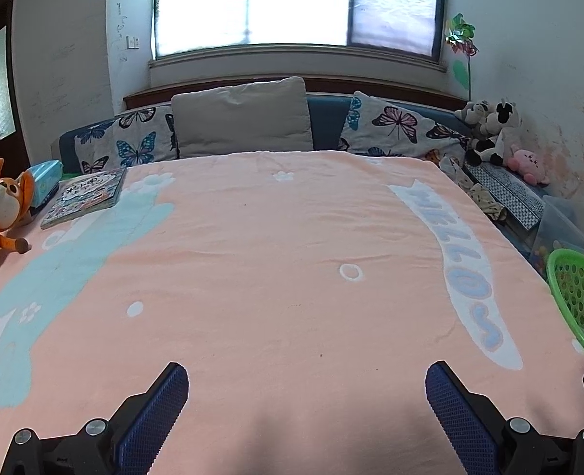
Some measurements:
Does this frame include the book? Yes
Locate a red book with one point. This photo doesn't show any red book.
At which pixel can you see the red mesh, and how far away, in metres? The camera can't see the red mesh from here.
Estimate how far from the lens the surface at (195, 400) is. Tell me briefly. 0.191m, roughly.
